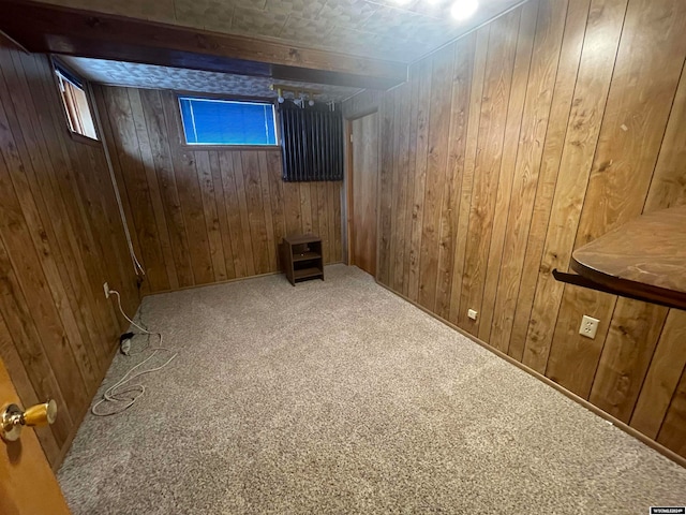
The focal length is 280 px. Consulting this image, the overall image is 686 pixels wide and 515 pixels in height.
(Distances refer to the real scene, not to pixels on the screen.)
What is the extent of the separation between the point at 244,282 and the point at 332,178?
1.75 m

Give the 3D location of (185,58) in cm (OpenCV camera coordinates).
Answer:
(-99, -126, 175)

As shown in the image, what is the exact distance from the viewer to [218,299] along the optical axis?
2953 millimetres

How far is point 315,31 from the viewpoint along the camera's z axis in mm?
1759

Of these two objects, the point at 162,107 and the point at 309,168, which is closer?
the point at 162,107

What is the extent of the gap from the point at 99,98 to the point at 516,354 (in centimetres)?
409

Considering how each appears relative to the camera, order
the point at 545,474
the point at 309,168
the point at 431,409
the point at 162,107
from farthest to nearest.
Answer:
the point at 309,168
the point at 162,107
the point at 431,409
the point at 545,474

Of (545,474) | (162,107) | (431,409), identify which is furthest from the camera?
(162,107)

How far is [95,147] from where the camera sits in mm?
2398

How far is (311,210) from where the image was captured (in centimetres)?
372

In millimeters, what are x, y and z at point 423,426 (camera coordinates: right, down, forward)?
(415, 866, 1424)

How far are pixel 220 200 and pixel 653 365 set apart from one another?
3623 mm

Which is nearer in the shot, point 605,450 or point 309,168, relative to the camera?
point 605,450

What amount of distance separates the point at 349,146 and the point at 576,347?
300 cm

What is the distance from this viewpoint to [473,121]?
6.16 feet

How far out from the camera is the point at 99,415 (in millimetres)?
1540

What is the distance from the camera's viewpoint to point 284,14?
1.58m

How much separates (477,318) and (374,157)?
201 cm

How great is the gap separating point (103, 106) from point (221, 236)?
1.58 meters

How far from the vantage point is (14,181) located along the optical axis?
1295 mm

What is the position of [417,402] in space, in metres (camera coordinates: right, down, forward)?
(0.42, 0.82, 1.57)

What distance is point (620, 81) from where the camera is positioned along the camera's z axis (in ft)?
4.01

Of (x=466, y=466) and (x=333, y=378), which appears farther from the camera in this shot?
(x=333, y=378)
